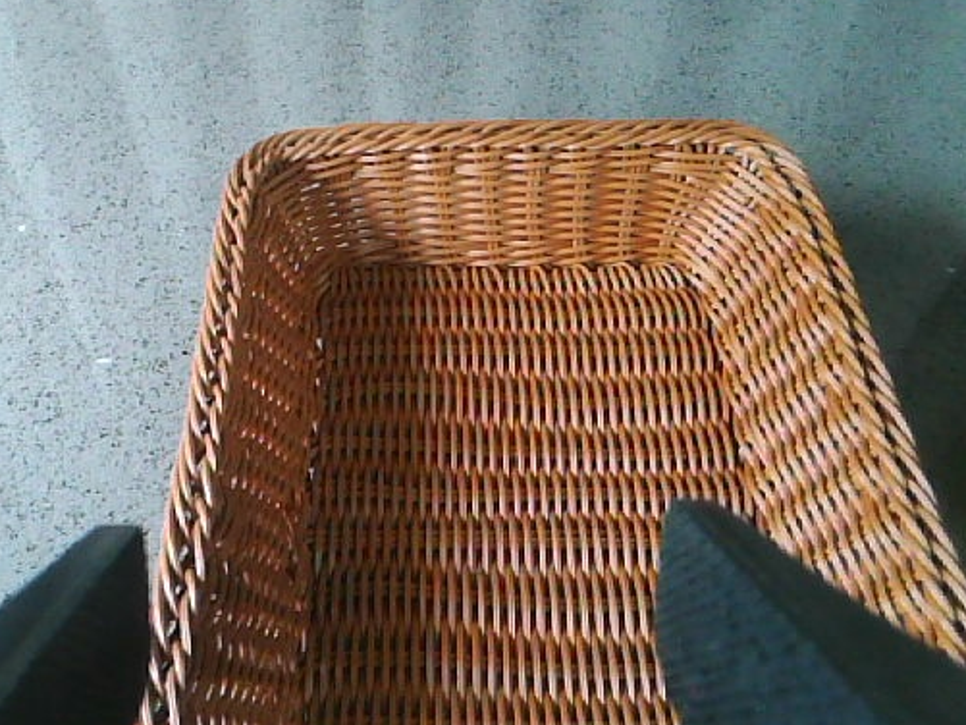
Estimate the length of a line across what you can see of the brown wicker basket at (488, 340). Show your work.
Real span ≈ 24.2 cm
Edge pixels: (174, 480), (920, 475)
Apparent span = √((920 − 174)² + (480 − 475)²) = 746 px
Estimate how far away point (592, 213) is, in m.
0.426
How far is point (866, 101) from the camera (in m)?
0.531
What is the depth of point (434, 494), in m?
0.367
